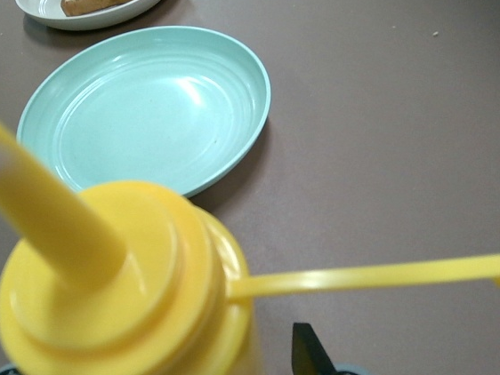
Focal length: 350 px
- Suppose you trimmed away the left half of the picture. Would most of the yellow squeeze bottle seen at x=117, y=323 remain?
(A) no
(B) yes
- A
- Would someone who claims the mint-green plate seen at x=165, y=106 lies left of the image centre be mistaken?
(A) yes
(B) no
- B
